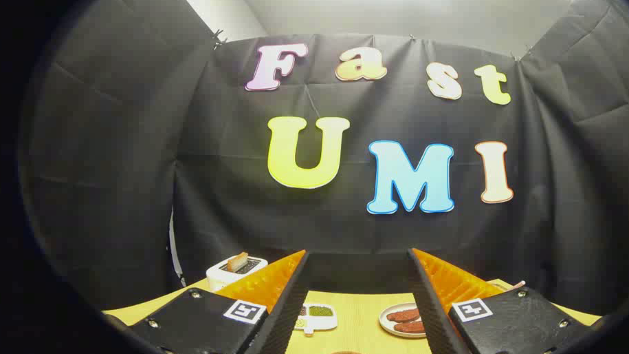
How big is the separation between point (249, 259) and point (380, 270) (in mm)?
457

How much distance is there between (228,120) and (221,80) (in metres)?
0.280

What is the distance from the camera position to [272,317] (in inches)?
3.07

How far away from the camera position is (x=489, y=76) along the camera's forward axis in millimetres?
797

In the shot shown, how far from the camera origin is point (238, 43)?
101.3 centimetres

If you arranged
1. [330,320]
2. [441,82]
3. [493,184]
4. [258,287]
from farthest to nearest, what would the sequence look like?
[441,82] → [493,184] → [330,320] → [258,287]

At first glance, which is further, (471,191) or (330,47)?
(330,47)

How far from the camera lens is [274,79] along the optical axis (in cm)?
93.8

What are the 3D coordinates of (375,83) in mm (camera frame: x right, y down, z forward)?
(250, -463, 870)

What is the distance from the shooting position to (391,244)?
74.7 cm

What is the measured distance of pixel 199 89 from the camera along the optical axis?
0.973 meters

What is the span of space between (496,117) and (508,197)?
17.29 inches

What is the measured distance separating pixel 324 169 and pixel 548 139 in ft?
3.559

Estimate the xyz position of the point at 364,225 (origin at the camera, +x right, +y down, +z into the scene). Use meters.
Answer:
(0.172, 0.200, 0.771)

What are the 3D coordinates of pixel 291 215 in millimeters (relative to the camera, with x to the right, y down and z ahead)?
(-86, 158, 809)

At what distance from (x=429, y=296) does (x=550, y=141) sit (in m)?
1.186

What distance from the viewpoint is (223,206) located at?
0.844 m

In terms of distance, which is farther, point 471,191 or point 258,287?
point 471,191

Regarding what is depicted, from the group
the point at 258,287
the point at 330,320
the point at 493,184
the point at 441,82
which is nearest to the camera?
the point at 258,287

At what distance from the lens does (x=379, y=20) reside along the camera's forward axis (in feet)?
5.226

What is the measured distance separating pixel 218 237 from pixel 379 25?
91.88 inches

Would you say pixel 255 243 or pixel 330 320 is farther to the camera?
pixel 255 243

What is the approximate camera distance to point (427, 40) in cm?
89.3
